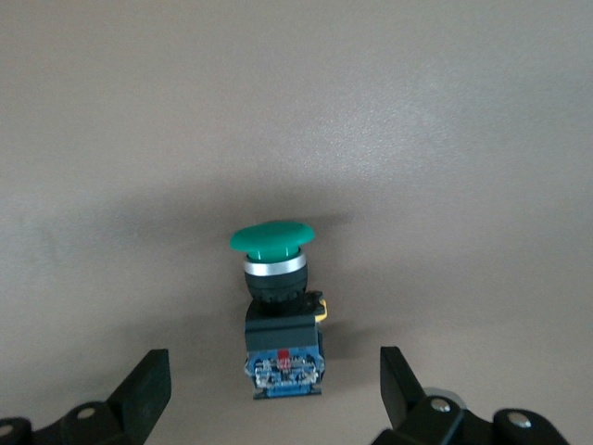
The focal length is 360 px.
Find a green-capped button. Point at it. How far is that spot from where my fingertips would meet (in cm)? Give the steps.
Where the fingertips would meet: at (275, 354), depth: about 16.4 cm
Green-capped button: at (274, 241), depth: about 16.6 cm
Ahead = object depth - fingertip depth = 16.6 - 16.4 = 0.2 cm
Right of the fingertips: about 0.0 cm
Down from the fingertips: about -5.2 cm
Distance = sqrt(ahead^2 + right^2 + down^2) = sqrt(0.2^2 + 0.0^2 + (-5.2)^2) = 5.2 cm
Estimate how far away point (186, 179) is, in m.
0.180
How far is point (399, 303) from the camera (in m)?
0.188
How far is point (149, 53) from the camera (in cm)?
17.2
